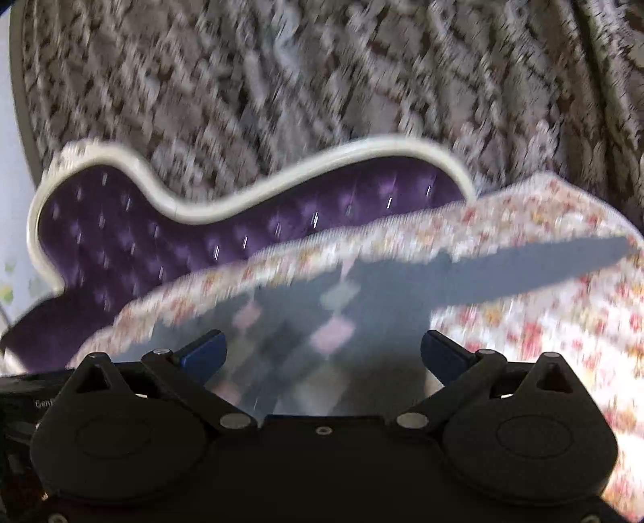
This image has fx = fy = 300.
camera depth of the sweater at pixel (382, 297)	416 mm
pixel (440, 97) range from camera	592 mm
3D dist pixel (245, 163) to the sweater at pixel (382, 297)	490 mm
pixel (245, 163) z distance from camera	695 mm
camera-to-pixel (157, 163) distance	735 mm
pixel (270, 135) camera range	640 mm
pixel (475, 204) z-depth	603 mm
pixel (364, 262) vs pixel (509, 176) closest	pixel (364, 262)
